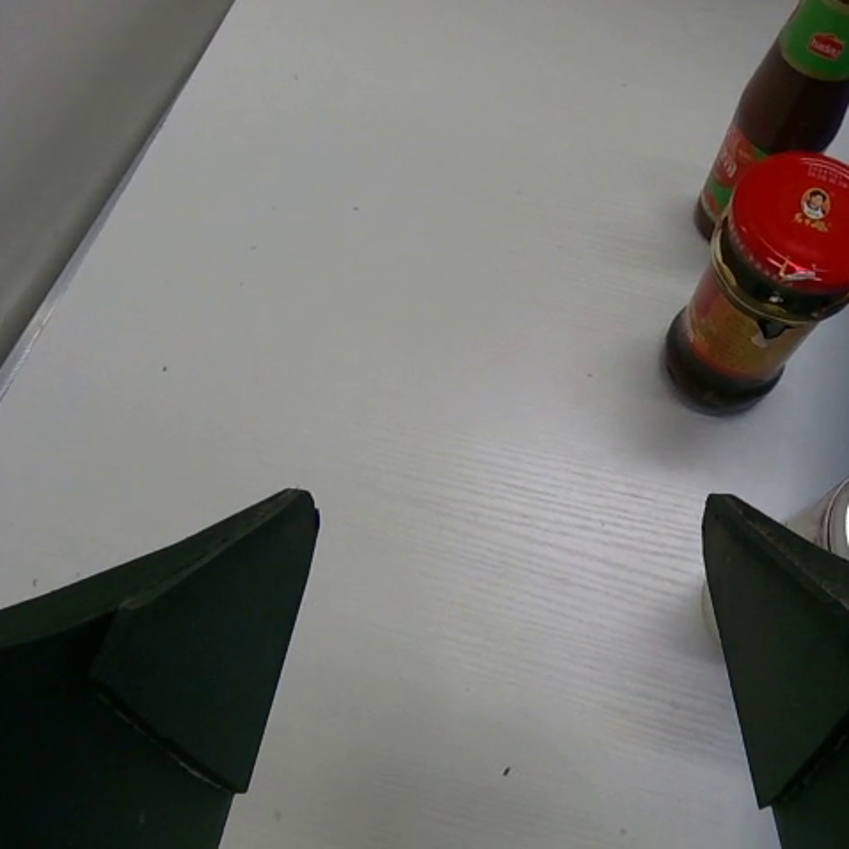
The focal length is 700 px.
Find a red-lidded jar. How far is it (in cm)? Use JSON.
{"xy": [805, 231], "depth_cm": 27.1}
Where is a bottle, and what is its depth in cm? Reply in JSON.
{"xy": [798, 95], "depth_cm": 32.6}
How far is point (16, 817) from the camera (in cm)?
6.9
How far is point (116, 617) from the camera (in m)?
0.081
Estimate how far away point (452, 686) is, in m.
0.330
